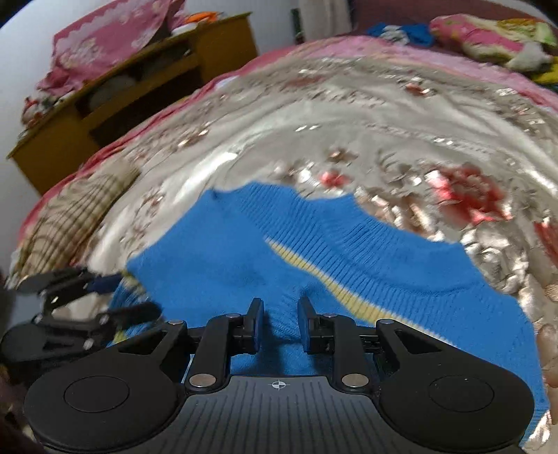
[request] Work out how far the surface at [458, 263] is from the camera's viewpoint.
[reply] Around 6.9 in.
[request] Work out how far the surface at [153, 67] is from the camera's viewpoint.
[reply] Around 35.1 in.
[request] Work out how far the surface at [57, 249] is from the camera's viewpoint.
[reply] Around 11.5 in.
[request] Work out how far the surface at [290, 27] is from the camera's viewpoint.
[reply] Around 66.8 in.
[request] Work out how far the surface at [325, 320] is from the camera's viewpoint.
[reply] Around 3.8 in.
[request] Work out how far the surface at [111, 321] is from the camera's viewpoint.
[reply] Around 6.2 in.
